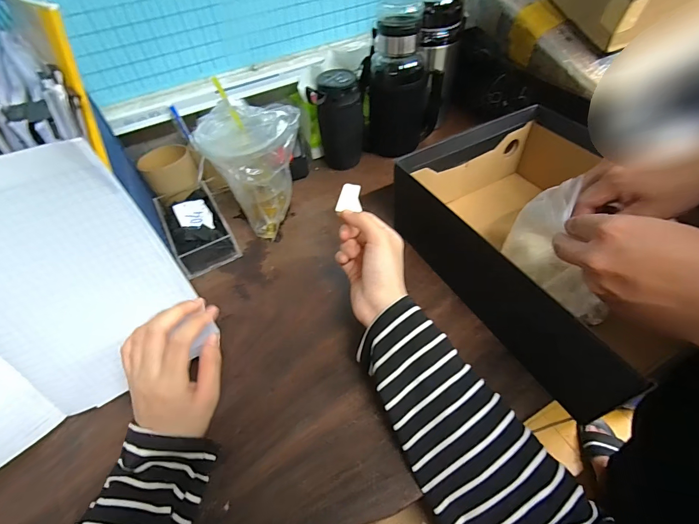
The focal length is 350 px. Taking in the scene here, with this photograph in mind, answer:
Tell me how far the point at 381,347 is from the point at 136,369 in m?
0.212

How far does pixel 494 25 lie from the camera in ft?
1.936

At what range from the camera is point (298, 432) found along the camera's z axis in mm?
352

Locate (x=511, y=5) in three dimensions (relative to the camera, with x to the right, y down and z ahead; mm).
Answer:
(250, -396, 544)

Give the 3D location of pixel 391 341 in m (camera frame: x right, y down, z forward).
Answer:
(0.039, 0.073, 0.323)

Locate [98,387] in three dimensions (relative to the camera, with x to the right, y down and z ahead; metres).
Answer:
(-0.264, 0.132, 0.371)

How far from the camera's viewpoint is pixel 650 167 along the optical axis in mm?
321

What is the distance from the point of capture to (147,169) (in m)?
0.535

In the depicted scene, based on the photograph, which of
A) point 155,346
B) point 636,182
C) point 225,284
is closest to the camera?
point 155,346

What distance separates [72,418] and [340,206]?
1.196 ft

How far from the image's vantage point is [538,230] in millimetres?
408

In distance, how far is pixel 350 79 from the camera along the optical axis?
524mm

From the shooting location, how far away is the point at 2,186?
0.267 meters

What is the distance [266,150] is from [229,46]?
9.02 inches

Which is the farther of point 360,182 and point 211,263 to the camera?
point 360,182

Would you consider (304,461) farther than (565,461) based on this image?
No

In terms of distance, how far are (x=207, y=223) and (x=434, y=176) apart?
334mm

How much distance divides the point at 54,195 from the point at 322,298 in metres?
0.283

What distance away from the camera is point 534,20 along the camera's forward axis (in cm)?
52.7

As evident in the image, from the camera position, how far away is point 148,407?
0.294 meters

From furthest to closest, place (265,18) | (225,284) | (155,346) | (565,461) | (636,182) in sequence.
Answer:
(565,461), (265,18), (225,284), (636,182), (155,346)

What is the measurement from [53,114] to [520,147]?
567mm

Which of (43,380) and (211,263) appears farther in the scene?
(211,263)
